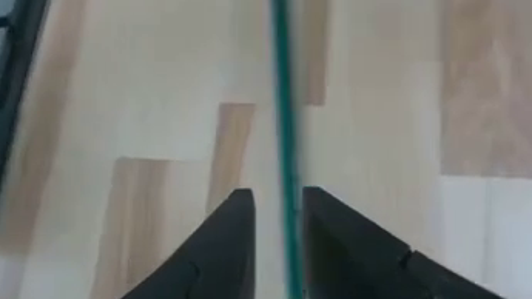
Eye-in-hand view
Measured along the approach axis, the fingertips are short of the green pencil @ x=287, y=131 by 0.096 metres.
The left/right gap between the gripper fingers and the green pencil @ x=287, y=131 measures 0.015 metres to the right.
